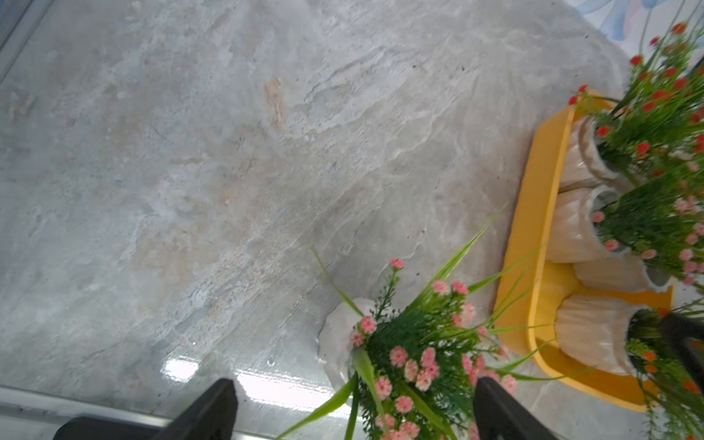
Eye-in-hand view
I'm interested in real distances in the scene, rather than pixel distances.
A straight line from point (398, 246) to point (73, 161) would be 32cm long.
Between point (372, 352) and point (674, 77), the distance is 37cm.
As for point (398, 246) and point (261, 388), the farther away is point (398, 246).
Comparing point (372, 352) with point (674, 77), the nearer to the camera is point (372, 352).
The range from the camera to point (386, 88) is 35cm.
